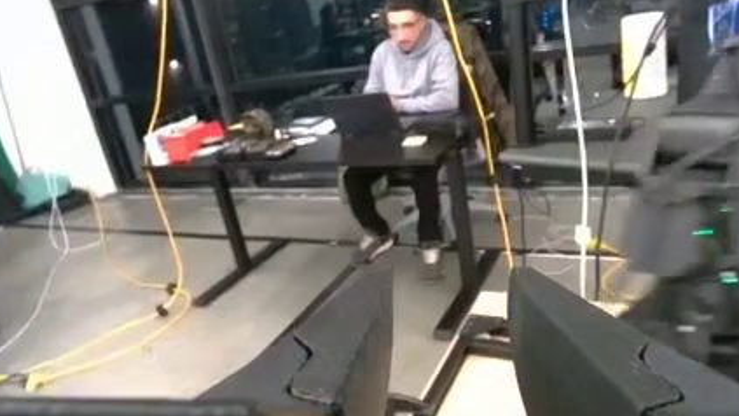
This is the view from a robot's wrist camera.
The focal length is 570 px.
**Question:** Camera distance of pixel [222, 376] in meters? Tell me briefly.
**Answer:** It's roughly 2.40 m from the lens.

**Question:** Would pixel [383, 208] be farther from the viewpoint than pixel [476, 292]? Answer yes or no.
**Answer:** Yes.

**Question:** Report the depth value at pixel [430, 350]. Measure in meters. Tell me briefly.
**Answer:** Maybe 2.29 m.

**Question:** Give me the range from the camera to pixel [110, 348]. Measure in meters. Tell me briefly.
**Answer:** Somewhere near 2.74 m.

**Question:** what depth is pixel [266, 250] at
Measure in meters. Tell me briefly.
**Answer:** Close to 3.44 m.

**Question:** Report the depth value at pixel [280, 217]. Measure in meters. Tell me briefly.
**Answer:** Approximately 3.93 m.

